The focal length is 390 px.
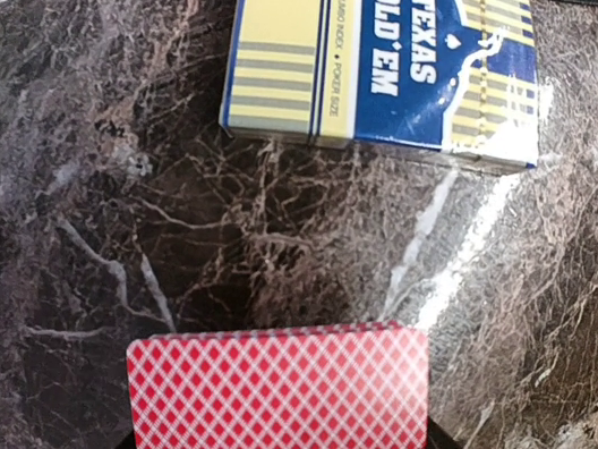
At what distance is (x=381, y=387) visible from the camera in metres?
0.074

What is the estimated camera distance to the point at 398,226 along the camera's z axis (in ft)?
0.381

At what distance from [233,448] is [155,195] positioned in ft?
0.253

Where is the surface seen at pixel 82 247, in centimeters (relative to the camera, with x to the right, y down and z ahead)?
(-7.1, 0.7, 11.4)

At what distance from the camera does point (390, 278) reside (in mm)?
117

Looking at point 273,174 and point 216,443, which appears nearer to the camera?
point 216,443

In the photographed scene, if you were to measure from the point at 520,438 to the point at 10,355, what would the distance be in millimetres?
201

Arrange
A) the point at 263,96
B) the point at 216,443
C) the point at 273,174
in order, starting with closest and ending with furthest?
the point at 216,443 → the point at 263,96 → the point at 273,174

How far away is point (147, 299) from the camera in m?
0.115

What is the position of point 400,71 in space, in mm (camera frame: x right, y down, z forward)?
(27, -40, 95)

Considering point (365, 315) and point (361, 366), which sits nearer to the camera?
point (361, 366)

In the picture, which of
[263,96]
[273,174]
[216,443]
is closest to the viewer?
[216,443]

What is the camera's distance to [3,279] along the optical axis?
0.371ft

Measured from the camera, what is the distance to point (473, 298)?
11.8 centimetres

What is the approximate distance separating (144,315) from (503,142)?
0.120 meters

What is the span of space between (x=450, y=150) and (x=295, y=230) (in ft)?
0.165

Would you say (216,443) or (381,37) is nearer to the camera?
(216,443)

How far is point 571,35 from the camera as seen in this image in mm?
116

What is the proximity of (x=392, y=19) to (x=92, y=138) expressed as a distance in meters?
0.099

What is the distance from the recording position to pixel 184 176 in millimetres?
114

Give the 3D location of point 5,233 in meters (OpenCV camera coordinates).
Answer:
(-0.106, 0.003, 0.113)

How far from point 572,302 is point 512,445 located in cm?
6.0

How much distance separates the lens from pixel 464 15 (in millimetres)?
95
